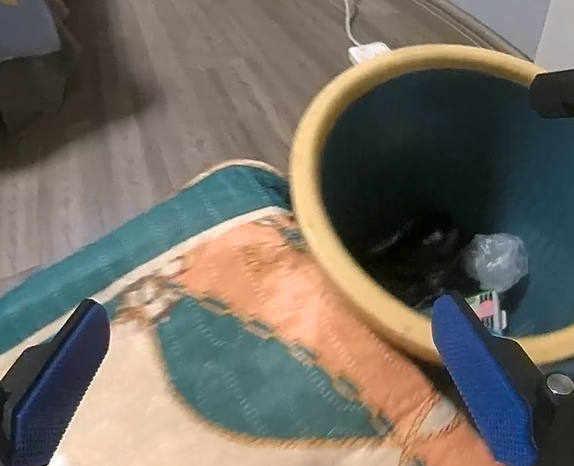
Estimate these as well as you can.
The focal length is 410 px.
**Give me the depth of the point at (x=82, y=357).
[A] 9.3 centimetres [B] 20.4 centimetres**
A

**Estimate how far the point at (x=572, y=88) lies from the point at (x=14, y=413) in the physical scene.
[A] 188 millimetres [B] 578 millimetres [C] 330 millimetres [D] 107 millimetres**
A

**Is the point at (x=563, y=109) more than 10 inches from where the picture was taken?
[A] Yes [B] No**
B

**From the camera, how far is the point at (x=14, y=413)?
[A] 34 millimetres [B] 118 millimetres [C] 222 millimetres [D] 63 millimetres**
D

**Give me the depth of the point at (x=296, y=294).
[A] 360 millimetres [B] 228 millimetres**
B

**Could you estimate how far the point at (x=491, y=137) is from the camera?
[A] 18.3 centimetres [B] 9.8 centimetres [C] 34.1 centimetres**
C

